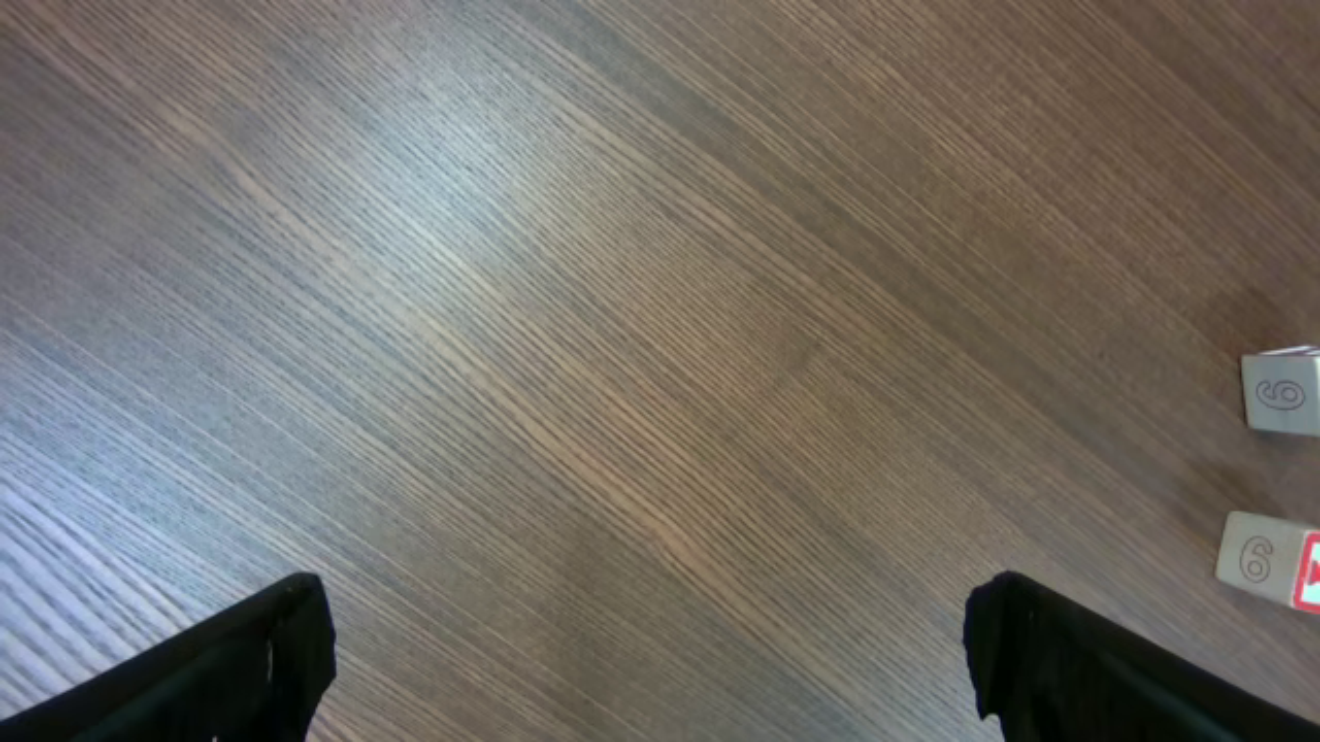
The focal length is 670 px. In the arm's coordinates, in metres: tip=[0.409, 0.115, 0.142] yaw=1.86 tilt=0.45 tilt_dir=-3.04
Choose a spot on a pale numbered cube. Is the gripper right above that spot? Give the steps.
Pale numbered cube: at (1281, 372)
Spot straight below the gripper: (622, 458)
Error right in the image: about 0.251 m
Error up in the image: about 0.034 m
Image right, in the arm's axes = (cos(yaw), sin(yaw)) = (cos(1.86), sin(1.86)) = (-0.285, 0.958)
Image up, in the arm's axes = (-sin(yaw), cos(yaw)) = (-0.958, -0.285)
Move = error right * image right + error up * image up = 0.251 * (-0.285, 0.958) + 0.034 * (-0.958, -0.285) = (-0.104, 0.231) m
Goal = tip + move = (0.409, 0.115) + (-0.104, 0.231) = (0.305, 0.346) m
Distance to move = sqrt((-0.104)^2 + 0.231^2) = 0.253 m
Lined up (within 0.02 m)? 0.253 >= 0.02, so no
